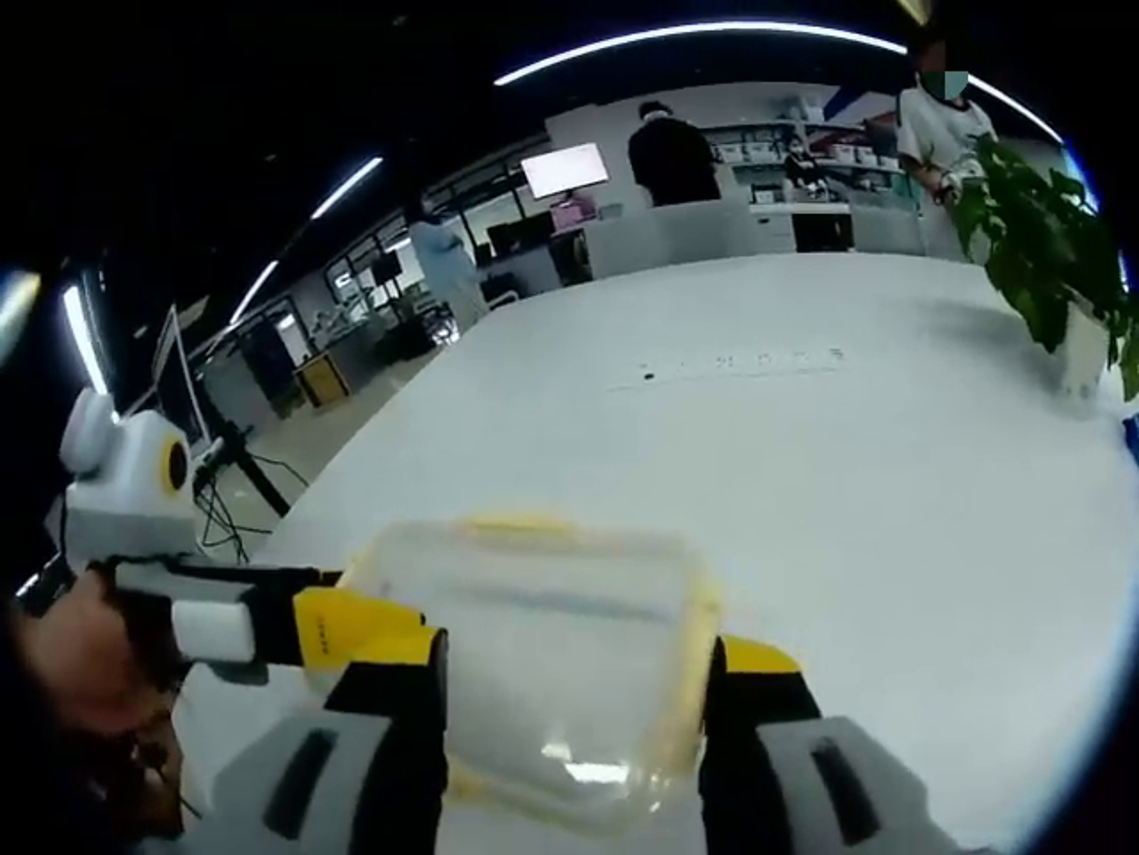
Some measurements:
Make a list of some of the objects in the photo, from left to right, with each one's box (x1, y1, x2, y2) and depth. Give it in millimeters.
1. computer monitor: [370, 253, 402, 283]; 3677 mm
2. computer monitor: [488, 212, 555, 258]; 3920 mm
3. computer monitor: [521, 144, 609, 200]; 2188 mm

